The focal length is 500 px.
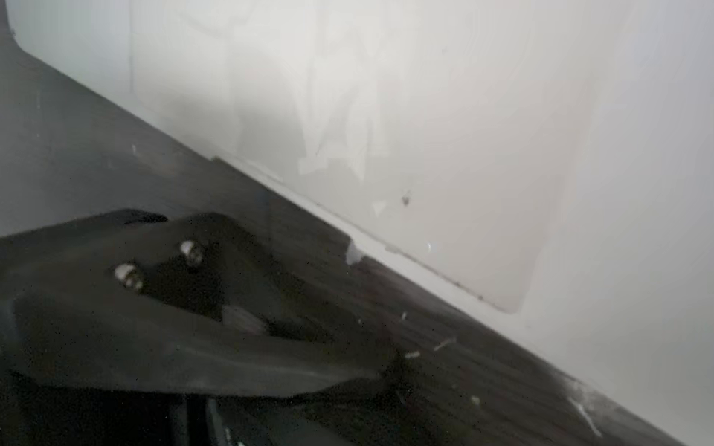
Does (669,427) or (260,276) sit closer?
(669,427)

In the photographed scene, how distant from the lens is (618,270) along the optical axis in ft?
0.262

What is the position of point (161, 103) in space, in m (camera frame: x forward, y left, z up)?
(0.165, 0.057, 0.031)

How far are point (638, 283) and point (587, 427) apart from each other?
3.2cm

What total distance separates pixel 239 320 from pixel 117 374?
35 mm

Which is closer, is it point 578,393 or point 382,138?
point 578,393

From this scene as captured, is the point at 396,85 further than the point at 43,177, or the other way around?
the point at 43,177

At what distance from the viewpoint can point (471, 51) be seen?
9.4 centimetres

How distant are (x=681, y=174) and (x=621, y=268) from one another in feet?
0.054

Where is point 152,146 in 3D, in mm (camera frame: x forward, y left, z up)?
(181, 65, 21)

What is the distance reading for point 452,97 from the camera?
3.84 inches

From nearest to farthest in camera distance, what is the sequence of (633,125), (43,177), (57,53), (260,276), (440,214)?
(633,125) < (440,214) < (260,276) < (57,53) < (43,177)

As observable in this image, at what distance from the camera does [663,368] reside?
7.6 cm

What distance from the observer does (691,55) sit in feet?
0.230

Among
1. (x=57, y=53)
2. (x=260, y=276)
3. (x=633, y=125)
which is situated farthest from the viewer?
(x=57, y=53)

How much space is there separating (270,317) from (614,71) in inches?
3.75

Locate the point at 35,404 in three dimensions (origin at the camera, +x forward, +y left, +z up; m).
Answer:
(0.119, 0.072, -0.039)

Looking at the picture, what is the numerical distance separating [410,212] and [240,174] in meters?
0.061

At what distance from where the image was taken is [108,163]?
206 millimetres

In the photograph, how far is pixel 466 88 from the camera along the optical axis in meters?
0.095

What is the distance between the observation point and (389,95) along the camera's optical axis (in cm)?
10.7

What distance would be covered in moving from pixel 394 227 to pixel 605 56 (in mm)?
52

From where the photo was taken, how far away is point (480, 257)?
0.099 metres
